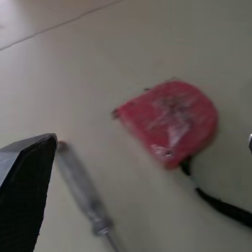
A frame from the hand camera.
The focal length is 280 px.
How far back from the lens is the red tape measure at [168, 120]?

18.9 cm.

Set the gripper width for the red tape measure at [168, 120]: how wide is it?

5.6 cm.

